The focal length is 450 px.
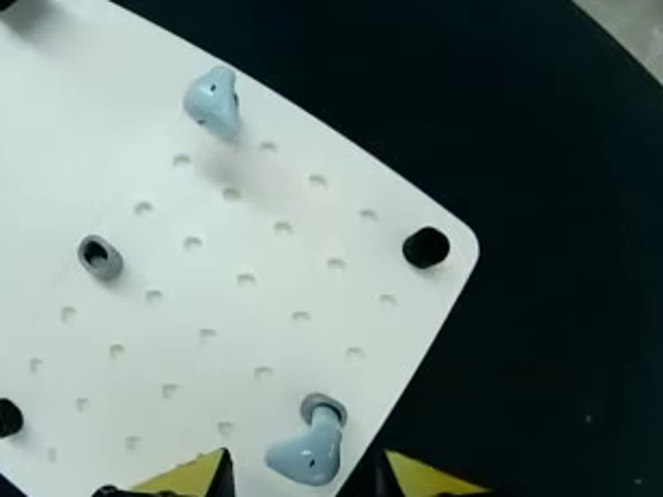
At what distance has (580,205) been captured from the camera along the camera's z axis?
0.589 ft

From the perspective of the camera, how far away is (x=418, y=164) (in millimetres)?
164

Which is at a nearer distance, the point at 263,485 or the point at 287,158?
the point at 263,485

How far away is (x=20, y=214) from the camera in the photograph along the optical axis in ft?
0.405

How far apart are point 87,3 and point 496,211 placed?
0.183m

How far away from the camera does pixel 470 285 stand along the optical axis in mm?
158

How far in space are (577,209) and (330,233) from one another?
0.115 m

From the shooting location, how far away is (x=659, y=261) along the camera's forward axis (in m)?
0.186

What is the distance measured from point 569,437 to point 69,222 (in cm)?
20.1

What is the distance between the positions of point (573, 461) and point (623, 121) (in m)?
0.173

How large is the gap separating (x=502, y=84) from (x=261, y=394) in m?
0.162

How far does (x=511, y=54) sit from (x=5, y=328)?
234 mm

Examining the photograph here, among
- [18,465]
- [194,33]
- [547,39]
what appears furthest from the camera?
[547,39]

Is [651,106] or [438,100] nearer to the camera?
[438,100]

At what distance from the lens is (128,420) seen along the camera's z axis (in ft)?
0.387

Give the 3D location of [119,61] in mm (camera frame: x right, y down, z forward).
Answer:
(-75, -69, 142)

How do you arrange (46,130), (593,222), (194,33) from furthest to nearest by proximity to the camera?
(593,222), (194,33), (46,130)

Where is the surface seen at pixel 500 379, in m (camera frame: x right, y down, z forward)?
(0.062, 0.047, 0.153)

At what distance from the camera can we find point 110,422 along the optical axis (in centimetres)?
11.7

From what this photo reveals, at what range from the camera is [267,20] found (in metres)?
0.166

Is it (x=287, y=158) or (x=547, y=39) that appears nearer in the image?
(x=287, y=158)

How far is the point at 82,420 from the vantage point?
0.376ft

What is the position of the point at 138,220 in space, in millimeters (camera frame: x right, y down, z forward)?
(-59, -9, 132)
